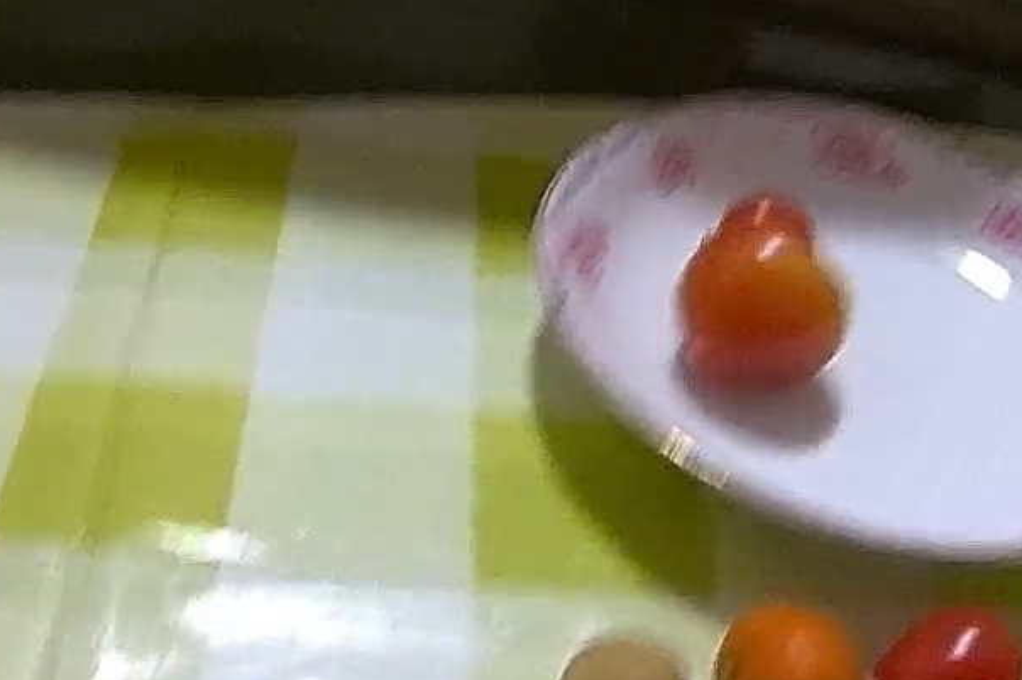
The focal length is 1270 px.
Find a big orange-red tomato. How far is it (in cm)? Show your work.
Location: (758, 305)
Endpoints: (679, 311), (843, 303)
Size in pixels = √((843 - 679)² + (311 - 303)²) = 164 px
Physical size ≈ 4.2 cm
Distance from the camera = focal length × physical size / size in pixels = 1270 × 4.2 / 164 = 32.5 cm
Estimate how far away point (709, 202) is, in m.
0.36
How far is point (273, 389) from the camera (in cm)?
31.4
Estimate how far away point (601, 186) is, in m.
0.34
